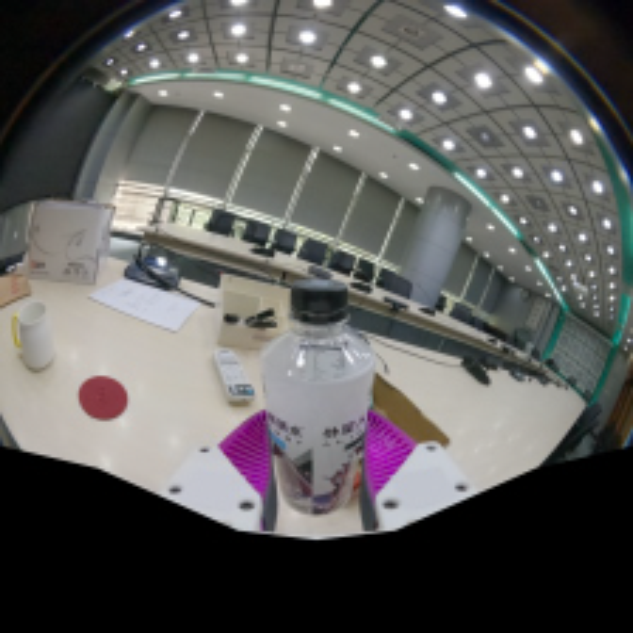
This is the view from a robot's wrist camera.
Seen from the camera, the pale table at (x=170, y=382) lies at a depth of 0.35m.
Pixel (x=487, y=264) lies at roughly 7.67m from the camera.
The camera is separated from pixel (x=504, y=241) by 4.69m.
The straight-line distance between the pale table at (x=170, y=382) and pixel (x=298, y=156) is 5.61m.
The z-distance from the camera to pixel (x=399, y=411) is 0.48m.
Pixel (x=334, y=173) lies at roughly 5.07m from the camera.
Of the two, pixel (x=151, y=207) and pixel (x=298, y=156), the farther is pixel (x=298, y=156).
